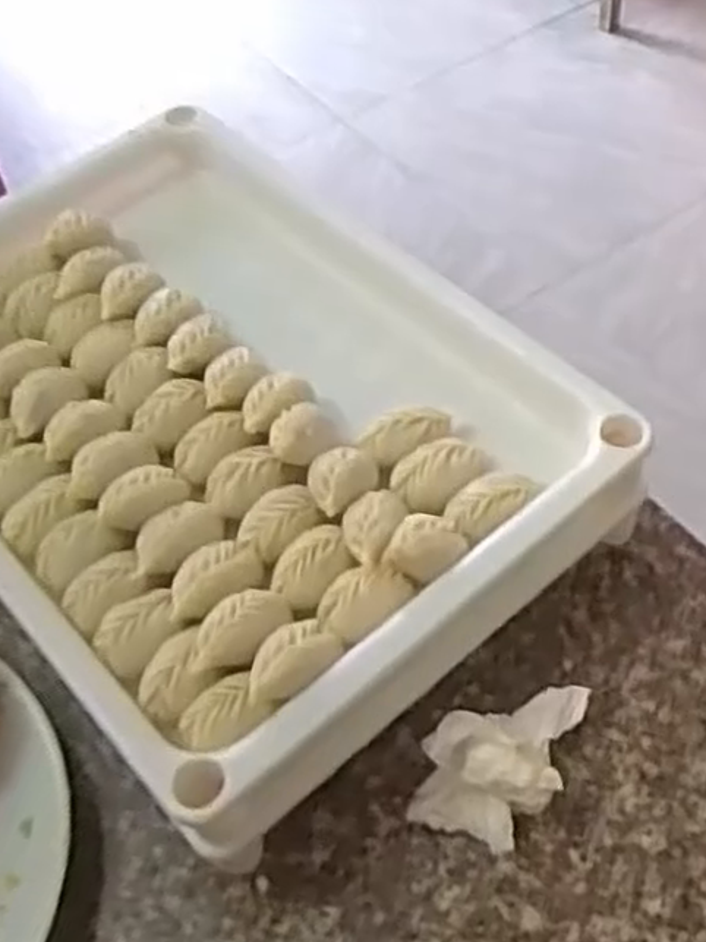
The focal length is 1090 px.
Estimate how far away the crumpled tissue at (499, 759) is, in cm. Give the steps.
Opposite edges: (549, 687), (497, 855)
Physical span ≈ 7.6 cm
Span in pixels = √((549 − 497)² + (855 − 687)²) = 176 px
Depth = focal length × physical span / span in pixels = 1090 × 7.6 / 176 = 47.1 cm
